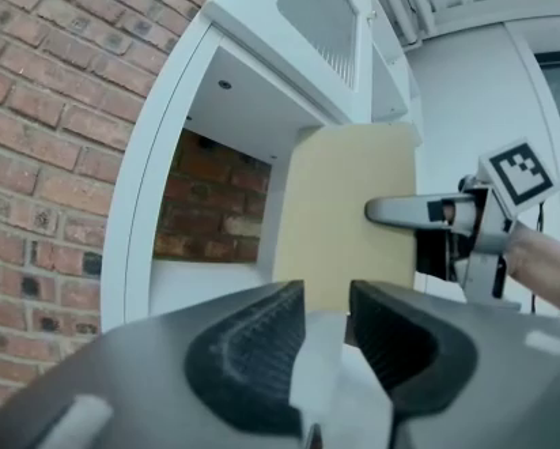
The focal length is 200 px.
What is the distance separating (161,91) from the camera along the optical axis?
0.400ft

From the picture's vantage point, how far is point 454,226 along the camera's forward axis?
0.486ft

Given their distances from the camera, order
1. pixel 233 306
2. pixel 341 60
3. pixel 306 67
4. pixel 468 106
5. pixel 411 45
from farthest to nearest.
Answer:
pixel 411 45 > pixel 468 106 > pixel 341 60 > pixel 306 67 > pixel 233 306

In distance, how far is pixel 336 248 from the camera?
0.220m

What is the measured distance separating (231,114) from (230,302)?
0.256m

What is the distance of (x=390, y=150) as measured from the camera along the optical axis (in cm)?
19.9

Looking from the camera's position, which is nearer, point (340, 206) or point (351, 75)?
point (340, 206)

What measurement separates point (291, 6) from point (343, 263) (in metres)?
0.327

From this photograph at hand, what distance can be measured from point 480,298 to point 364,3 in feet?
2.028

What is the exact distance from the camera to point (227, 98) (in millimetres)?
224

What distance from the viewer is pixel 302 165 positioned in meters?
0.248

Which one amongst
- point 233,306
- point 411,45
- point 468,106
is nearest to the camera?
point 233,306

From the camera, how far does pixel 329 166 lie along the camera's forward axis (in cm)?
23.1

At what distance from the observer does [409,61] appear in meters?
1.059

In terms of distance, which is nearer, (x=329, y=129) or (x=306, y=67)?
(x=306, y=67)

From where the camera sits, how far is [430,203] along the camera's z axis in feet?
0.508

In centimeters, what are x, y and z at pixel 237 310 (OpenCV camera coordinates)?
(-1.8, 3.6, 8.7)

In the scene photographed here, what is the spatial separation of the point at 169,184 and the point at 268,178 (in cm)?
25.9

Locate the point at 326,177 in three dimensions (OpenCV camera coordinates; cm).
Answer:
(5.4, -5.5, 23.2)

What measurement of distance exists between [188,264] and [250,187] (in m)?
0.254

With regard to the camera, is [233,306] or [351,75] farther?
[351,75]

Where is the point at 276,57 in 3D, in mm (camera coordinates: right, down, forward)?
(-11, -166, 167)

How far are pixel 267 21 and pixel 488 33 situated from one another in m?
1.966
